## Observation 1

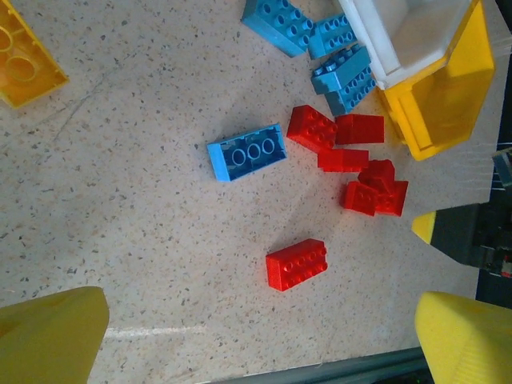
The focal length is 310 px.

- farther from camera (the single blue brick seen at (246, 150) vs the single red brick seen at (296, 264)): The single red brick.
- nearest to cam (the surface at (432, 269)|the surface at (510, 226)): The surface at (510, 226).
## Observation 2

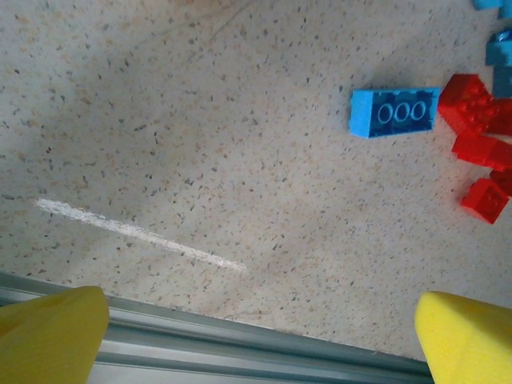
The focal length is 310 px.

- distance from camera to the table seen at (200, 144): 189 mm.
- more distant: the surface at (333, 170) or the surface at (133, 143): The surface at (333, 170).
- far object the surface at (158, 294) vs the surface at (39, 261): The surface at (158, 294).
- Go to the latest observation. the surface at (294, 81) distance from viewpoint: 201 mm.
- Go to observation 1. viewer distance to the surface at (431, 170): 508 mm.
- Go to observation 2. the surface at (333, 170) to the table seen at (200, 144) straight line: 105 mm.
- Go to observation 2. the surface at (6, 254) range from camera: 166 mm.
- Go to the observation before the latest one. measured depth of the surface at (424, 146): 407 mm.
